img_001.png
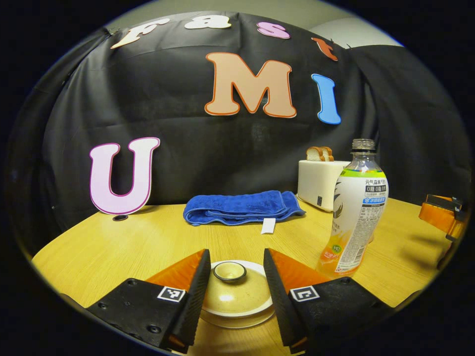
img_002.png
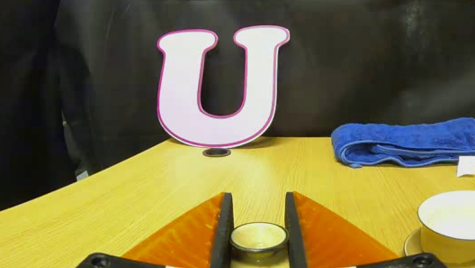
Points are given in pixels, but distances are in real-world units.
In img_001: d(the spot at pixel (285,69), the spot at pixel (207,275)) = 35 in
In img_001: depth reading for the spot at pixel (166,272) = 3 in
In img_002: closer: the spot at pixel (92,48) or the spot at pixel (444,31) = the spot at pixel (444,31)
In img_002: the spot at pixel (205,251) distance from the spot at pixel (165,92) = 21 in
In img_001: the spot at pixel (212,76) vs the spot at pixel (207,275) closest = the spot at pixel (207,275)
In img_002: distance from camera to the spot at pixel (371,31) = 21 in
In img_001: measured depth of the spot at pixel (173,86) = 20 in
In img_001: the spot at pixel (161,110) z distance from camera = 21 in
